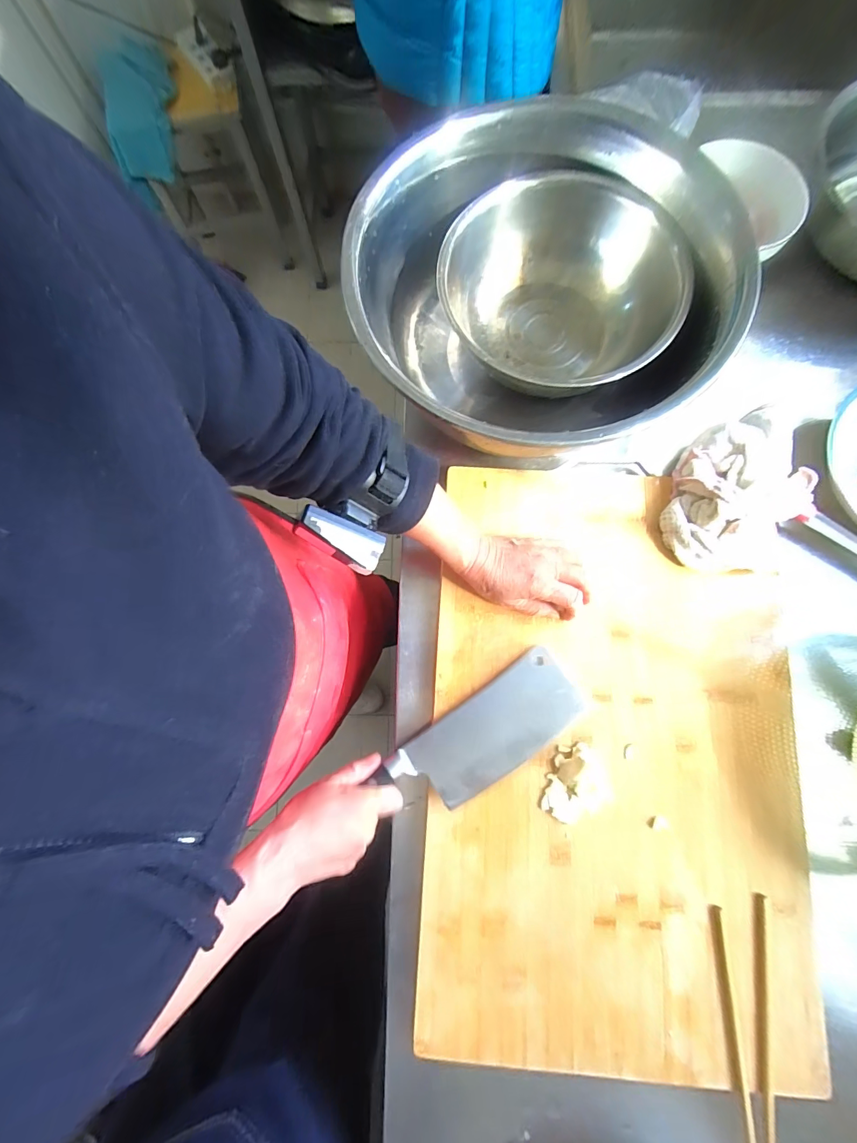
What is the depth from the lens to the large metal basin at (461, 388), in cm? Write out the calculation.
Opposite edges: (340, 277), (762, 277)
Actual size across the line of sight ≈ 45.6 cm
Size in pixels = 762 - 340 = 422 px
Focal length ≈ 420 px
Distance = focal length * actual size / size in pixels = 420 * 45.6 / 422 = 45.4 cm
